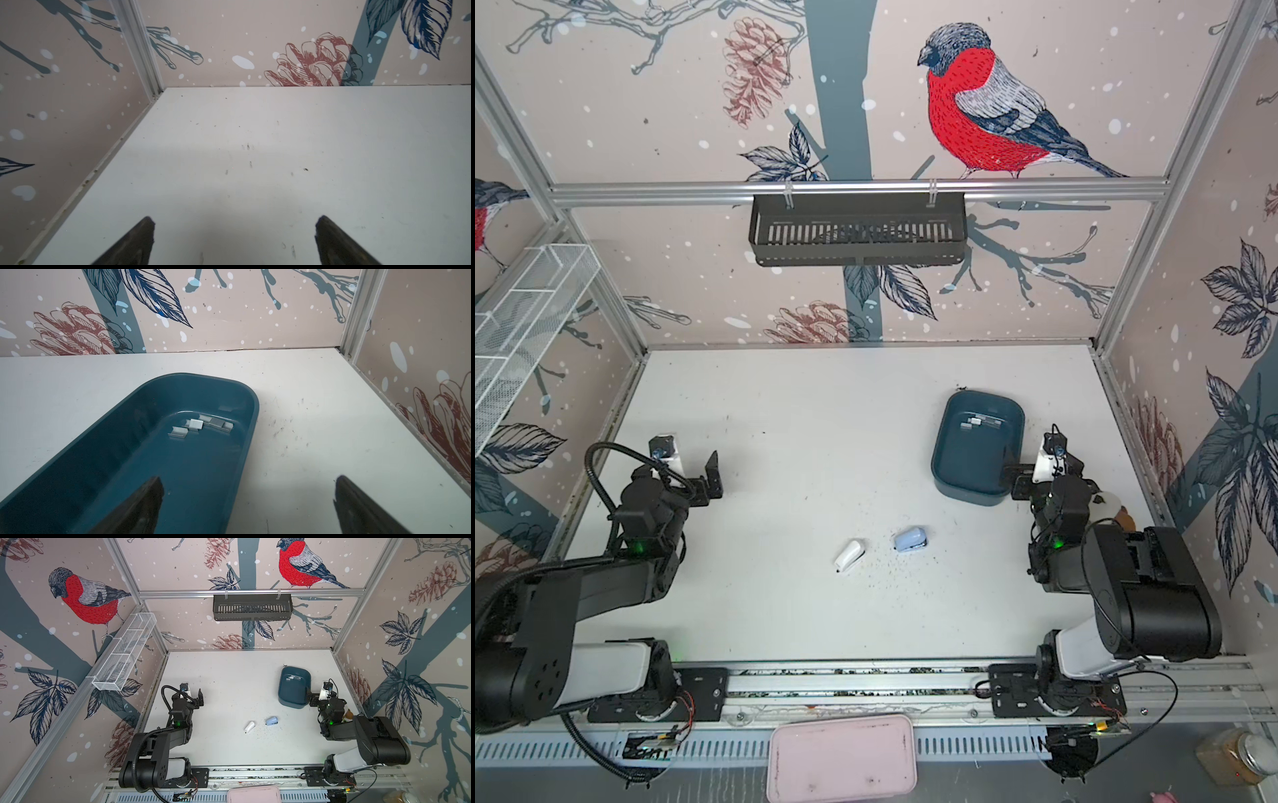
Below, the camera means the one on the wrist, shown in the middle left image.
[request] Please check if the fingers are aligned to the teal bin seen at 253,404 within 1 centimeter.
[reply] Nope.
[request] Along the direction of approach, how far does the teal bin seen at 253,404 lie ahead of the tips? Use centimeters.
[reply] 11.4 centimeters or so.
